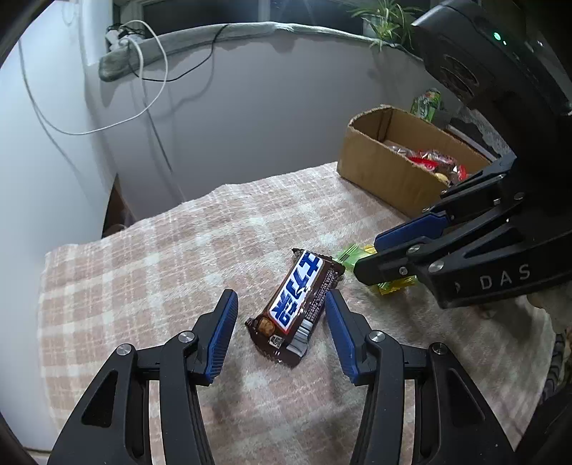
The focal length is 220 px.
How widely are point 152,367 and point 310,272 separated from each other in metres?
0.10

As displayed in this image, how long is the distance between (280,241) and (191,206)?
0.09 meters

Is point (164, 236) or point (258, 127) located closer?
point (164, 236)

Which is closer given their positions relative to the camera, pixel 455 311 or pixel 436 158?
pixel 455 311

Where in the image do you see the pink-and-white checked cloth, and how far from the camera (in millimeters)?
(161, 258), 159 millimeters

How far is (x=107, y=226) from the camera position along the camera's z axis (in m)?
0.48

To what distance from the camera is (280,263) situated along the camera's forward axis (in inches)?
6.40

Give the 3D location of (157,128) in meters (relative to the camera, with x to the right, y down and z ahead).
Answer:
(-0.314, -0.276, 0.439)

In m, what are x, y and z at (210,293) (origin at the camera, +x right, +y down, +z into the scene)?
(-0.050, 0.039, 0.145)

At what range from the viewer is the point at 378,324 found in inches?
5.32

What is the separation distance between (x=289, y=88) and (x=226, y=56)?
20.0cm

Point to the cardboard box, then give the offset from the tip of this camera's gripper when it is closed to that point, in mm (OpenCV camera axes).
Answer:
(379,172), offset (93, -97, 59)

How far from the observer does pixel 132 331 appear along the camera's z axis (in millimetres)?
120

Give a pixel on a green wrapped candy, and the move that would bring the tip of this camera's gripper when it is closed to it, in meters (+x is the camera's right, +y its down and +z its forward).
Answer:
(349, 252), offset (0.054, -0.023, 0.039)

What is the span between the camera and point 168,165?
53.0 cm

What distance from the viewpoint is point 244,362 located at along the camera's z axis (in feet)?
0.39

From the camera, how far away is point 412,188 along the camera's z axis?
172 mm

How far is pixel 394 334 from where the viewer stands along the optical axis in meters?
0.13

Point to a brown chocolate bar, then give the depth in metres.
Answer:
(297, 304), 0.126 metres

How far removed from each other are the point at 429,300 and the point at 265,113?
0.58 meters

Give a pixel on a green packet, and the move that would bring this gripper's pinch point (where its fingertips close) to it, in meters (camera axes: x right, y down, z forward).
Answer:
(425, 104), offset (0.591, -0.582, 0.502)

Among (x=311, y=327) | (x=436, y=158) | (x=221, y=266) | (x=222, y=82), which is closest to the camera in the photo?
(x=311, y=327)
